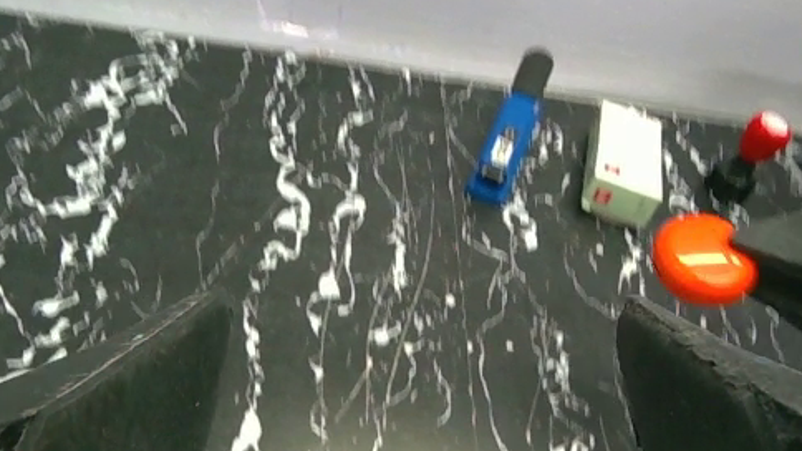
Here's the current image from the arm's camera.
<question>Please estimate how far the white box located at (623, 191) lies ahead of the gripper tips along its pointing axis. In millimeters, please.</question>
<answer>260 millimeters</answer>
